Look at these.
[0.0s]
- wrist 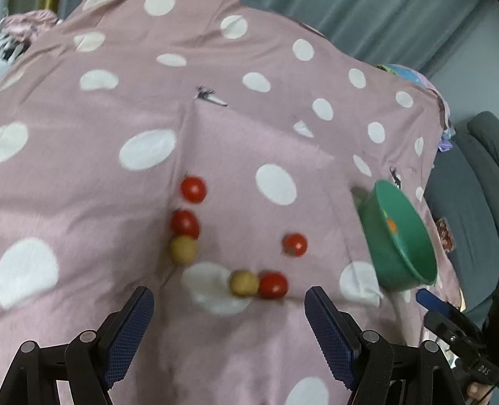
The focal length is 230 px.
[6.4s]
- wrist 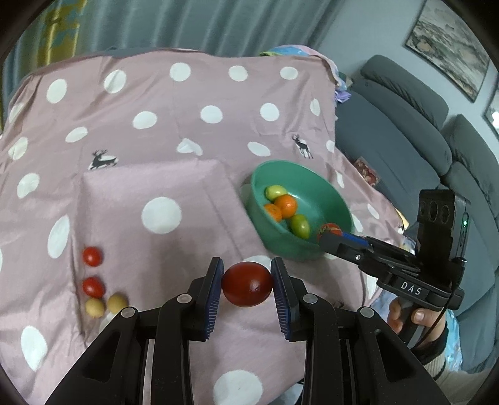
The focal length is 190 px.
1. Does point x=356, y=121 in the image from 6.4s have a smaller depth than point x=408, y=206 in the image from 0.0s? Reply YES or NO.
NO
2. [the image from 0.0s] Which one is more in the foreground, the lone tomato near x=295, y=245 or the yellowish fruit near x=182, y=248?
the yellowish fruit
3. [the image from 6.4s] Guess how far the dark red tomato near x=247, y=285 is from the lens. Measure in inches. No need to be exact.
~4 inches
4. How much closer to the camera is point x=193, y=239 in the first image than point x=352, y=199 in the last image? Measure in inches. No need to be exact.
15 inches
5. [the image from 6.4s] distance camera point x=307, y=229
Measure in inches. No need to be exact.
~13 inches
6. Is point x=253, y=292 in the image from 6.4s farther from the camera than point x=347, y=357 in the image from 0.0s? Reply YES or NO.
YES
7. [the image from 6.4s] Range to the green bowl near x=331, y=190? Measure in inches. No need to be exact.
~15 inches
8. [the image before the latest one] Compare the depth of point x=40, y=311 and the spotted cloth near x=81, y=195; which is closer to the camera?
point x=40, y=311
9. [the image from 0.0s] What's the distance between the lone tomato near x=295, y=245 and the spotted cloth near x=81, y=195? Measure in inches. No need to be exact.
~9 inches
